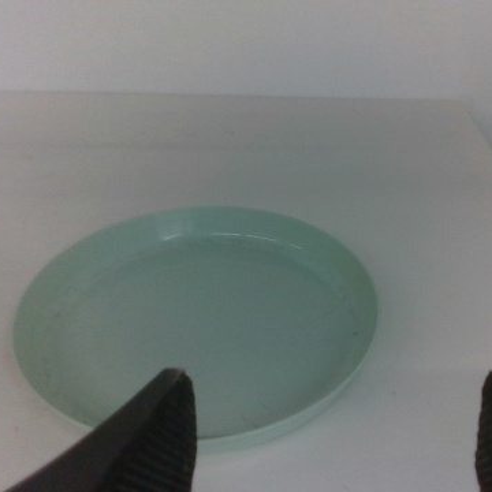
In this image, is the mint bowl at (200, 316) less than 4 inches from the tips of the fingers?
No
